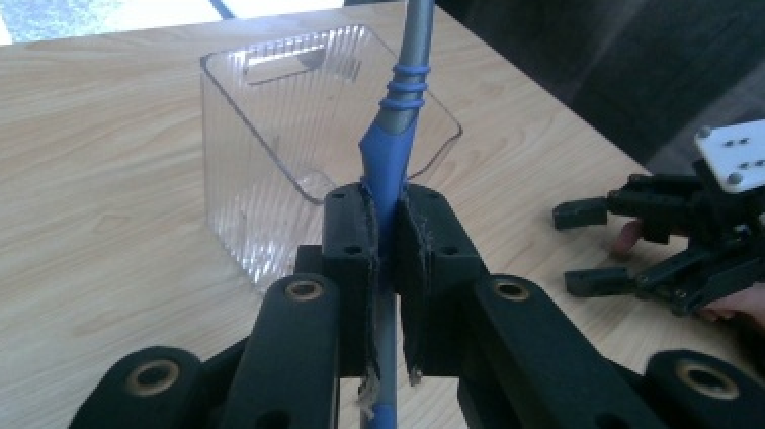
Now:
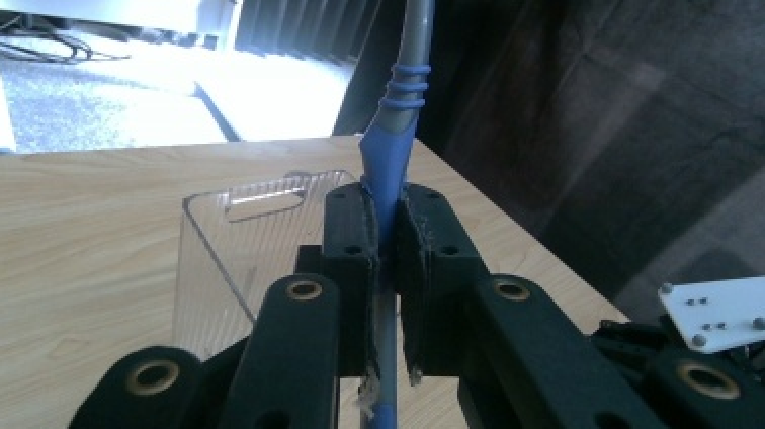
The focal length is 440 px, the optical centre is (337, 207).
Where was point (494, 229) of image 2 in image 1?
[520, 96]
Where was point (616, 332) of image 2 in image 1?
[644, 185]
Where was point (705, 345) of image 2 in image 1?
[740, 182]
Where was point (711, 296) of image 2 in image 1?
[752, 135]
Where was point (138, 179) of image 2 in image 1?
[148, 61]
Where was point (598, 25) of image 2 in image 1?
out of view
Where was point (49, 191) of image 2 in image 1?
[61, 78]
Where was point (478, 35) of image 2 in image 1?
out of view
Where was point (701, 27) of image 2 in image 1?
out of view
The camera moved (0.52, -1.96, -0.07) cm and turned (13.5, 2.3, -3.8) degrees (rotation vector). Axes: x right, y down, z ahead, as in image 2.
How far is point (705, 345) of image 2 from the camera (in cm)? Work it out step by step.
Match in image 1: (740, 182)
Lens distortion: small
With the camera's turn undone = (740, 182) rotated by (-13.5, -2.3, 3.8) degrees = (714, 312)
Parallax in y = 312 - 345 = -33 px
Pixels from centre = 312 - 207 = 105 px
Depth = (focal length × move down - pixels from centre × move ahead) / parallax = (440 × (-1.96) - 105 × (-0.07)) / (-33) = (-862.4 - (-7.35)) / (-33) = -855.05 / (-33) = 25.9 cm
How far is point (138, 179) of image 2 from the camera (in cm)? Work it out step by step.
Match in image 1: (148, 61)
Lens distortion: small
With the camera's turn undone = (148, 61) rotated by (-13.5, -2.3, 3.8) degrees = (143, 156)
Parallax in y = 156 - 179 = -23 px
Pixels from centre = 156 - 207 = -51 px
Depth = (focal length × move down - pixels from centre × move ahead) / parallax = (440 × (-1.96) - (-51) × (-0.07)) / (-23) = (-862.4 - 3.57) / (-23) = -865.97 / (-23) = 37.7 cm
